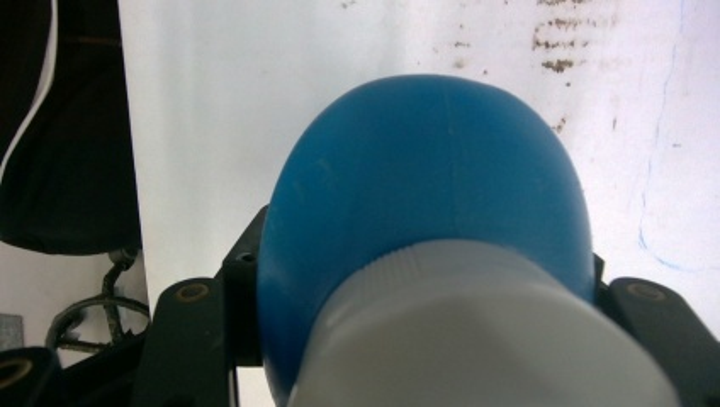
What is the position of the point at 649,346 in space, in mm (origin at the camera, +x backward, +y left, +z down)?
(-69, -55, 27)

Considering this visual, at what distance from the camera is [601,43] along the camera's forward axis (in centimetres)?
19.6

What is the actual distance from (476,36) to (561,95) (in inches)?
2.27

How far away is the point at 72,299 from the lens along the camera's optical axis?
935 mm

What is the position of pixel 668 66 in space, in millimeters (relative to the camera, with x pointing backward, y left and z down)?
(-198, -168, -75)

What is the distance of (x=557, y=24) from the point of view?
19.4cm

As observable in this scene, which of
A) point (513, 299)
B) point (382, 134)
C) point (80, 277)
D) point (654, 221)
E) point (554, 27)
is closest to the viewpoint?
point (513, 299)

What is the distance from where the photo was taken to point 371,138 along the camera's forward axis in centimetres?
8.4

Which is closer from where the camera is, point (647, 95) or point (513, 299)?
point (513, 299)

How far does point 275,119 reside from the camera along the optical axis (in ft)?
0.674

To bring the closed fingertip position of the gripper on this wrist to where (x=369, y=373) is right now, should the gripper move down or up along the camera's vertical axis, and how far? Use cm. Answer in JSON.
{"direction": "down", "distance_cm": 1.7}

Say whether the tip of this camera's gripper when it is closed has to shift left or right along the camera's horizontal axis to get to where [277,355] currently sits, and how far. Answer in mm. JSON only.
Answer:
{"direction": "left", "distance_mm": 27}

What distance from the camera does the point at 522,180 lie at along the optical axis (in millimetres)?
85

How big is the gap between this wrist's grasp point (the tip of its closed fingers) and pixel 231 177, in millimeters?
131

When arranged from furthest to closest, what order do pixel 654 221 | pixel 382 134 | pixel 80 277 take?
pixel 80 277 → pixel 654 221 → pixel 382 134

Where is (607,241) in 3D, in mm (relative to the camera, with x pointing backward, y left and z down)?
(-220, -149, 22)

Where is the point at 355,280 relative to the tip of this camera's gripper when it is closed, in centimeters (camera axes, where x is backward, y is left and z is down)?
(3.9, 1.0, 0.7)

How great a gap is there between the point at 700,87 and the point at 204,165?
278 millimetres

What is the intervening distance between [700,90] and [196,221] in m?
0.293

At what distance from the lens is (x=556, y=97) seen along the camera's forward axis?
0.663 ft

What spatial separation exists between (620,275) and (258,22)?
0.844 feet

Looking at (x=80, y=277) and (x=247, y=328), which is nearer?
(x=247, y=328)

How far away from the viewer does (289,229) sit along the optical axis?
0.278 ft

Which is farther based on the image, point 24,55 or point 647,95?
point 24,55

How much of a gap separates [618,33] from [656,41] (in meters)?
0.021

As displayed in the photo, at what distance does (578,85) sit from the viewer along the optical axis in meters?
0.201

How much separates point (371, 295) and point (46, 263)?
1174 mm
